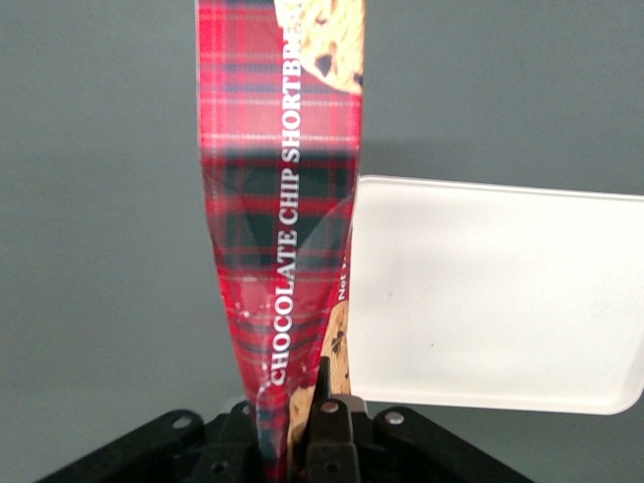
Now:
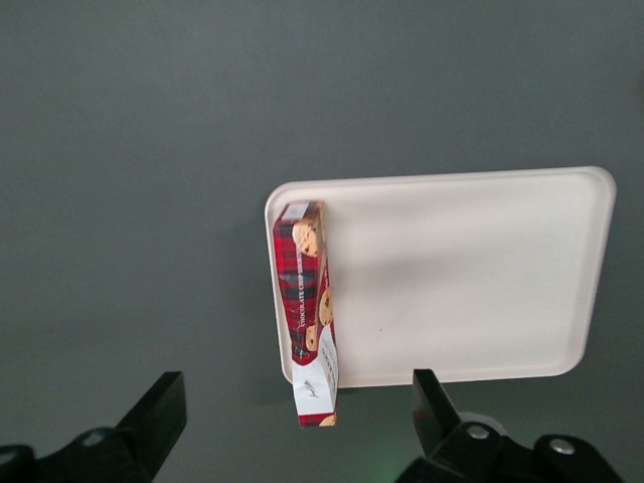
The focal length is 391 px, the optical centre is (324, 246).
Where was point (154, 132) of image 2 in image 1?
hidden
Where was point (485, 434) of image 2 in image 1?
on the gripper
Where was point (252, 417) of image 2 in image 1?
hidden
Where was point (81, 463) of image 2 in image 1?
on the gripper
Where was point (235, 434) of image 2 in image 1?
hidden
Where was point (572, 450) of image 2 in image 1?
on the gripper
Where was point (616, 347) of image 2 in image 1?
out of view
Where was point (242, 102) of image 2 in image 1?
hidden
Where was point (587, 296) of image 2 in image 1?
out of view
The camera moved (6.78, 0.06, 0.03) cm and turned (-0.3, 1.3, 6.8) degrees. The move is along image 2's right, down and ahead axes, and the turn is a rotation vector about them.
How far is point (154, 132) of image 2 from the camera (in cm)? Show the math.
Same point in image 1: hidden, so can't triangulate
Depth ≈ 39.1 cm
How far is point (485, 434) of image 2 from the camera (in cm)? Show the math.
Same point in image 1: it moves with the camera, so can't triangulate
Depth ≈ 10.1 cm
